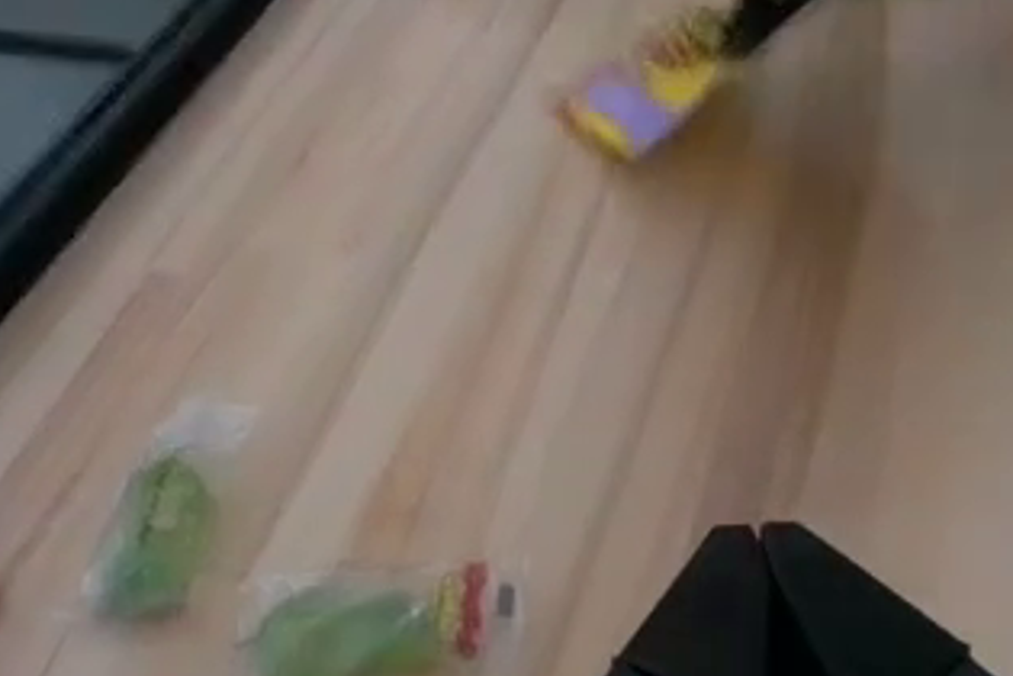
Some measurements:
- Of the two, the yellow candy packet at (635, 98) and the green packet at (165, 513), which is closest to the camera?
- the green packet
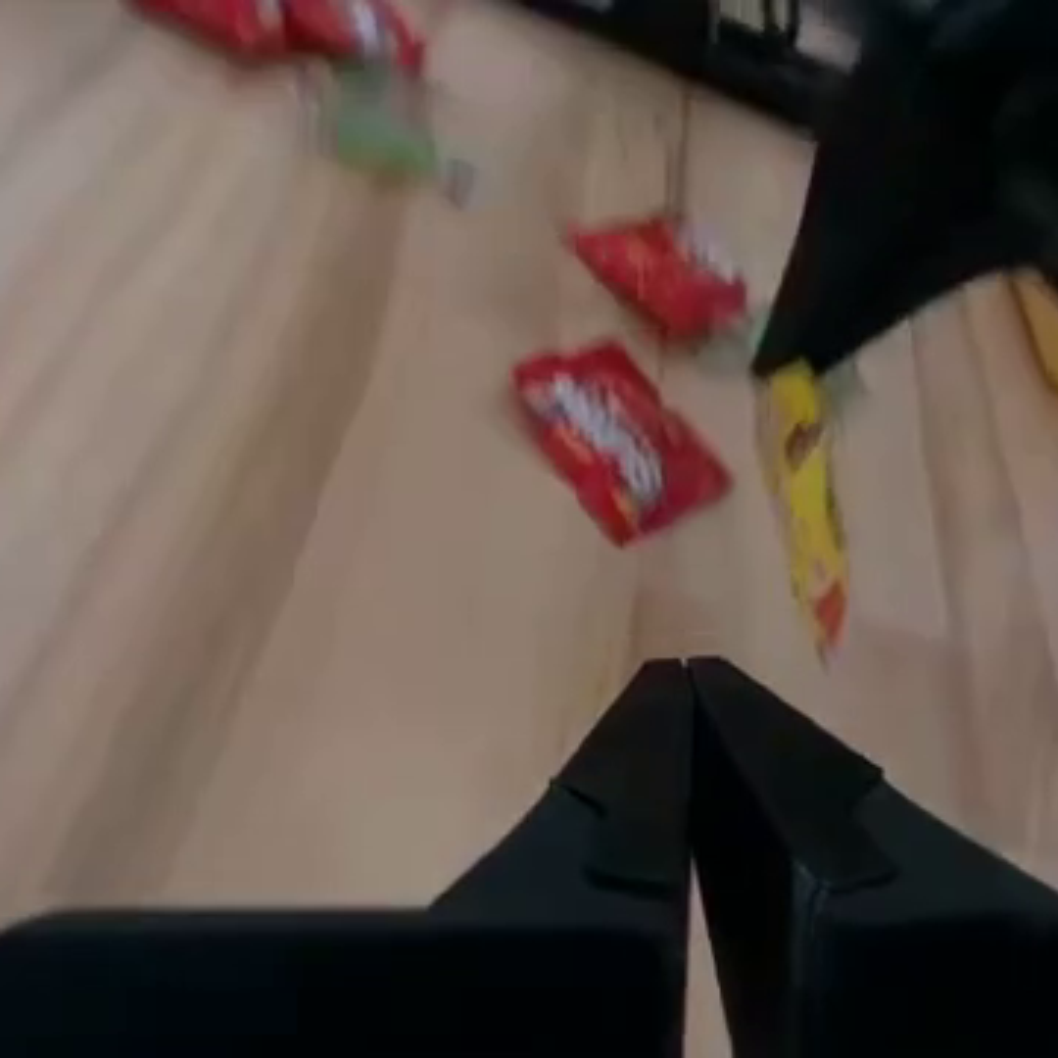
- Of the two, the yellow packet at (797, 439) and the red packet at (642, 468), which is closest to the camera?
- the yellow packet
